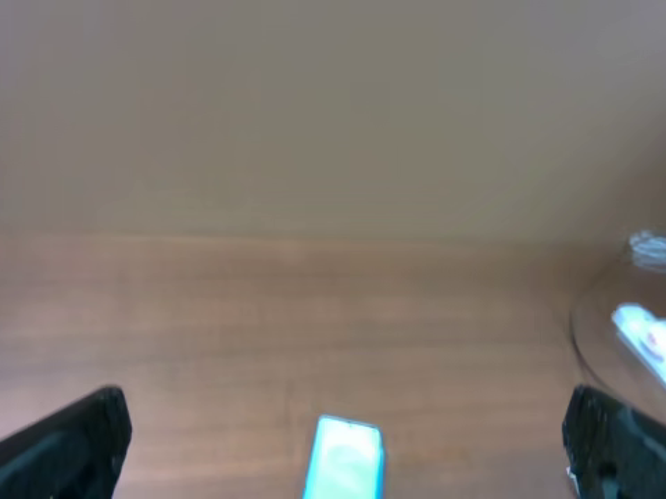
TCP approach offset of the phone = 9.7 inches
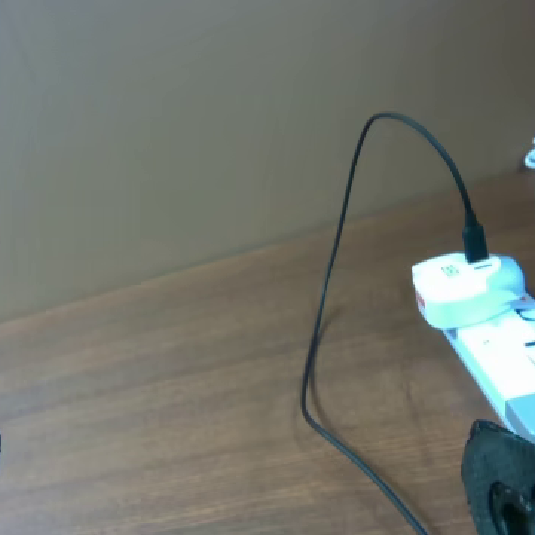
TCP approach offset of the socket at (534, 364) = 6.7 inches
